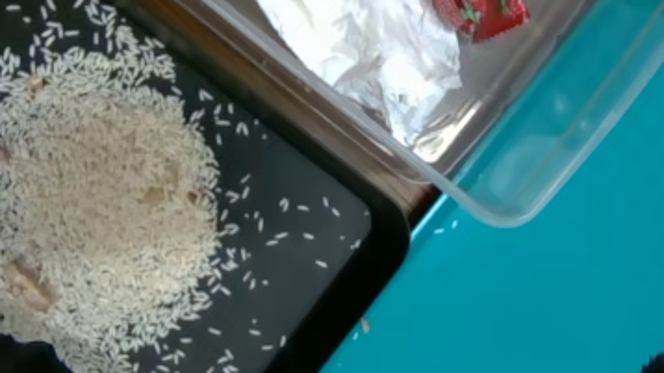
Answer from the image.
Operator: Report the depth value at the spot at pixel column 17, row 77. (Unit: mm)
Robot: Looks like 301 millimetres.
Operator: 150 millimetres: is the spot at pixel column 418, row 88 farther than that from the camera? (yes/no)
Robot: yes
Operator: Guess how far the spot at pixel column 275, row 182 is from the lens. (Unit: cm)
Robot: Roughly 33.1 centimetres.
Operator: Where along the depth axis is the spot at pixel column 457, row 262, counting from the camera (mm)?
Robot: Depth: 357 millimetres.
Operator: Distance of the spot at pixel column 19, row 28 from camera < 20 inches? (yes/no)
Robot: yes
